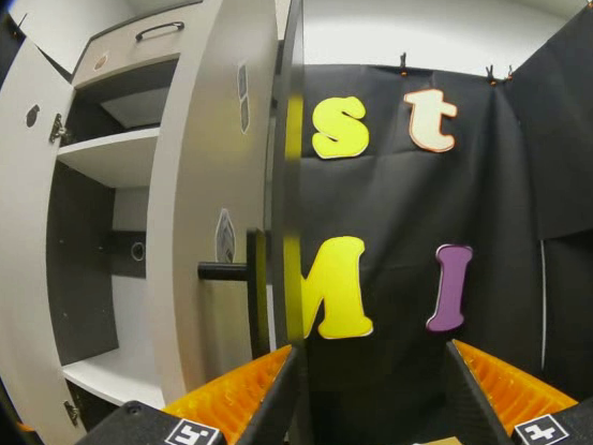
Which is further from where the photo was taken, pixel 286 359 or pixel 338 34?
pixel 338 34

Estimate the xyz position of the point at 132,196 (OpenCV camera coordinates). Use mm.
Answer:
(-404, -74, 703)

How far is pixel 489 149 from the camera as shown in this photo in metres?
0.82

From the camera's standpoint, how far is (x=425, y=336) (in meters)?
0.76

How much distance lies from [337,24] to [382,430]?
4.861 ft

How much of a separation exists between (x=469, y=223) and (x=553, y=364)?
56.8 centimetres

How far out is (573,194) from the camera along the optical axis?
1.961 ft

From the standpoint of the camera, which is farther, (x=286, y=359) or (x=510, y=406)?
(x=286, y=359)

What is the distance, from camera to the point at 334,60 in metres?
0.88

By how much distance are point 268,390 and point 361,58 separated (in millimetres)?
1030

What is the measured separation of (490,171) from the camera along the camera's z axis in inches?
32.12

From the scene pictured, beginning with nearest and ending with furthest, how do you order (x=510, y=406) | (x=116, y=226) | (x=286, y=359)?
(x=510, y=406) → (x=286, y=359) → (x=116, y=226)

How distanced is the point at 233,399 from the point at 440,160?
0.86 m

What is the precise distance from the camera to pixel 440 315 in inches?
30.42

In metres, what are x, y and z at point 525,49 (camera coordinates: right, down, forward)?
(0.809, -0.781, 0.805)

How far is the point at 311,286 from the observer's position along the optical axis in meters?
0.79

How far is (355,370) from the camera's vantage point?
0.76 meters
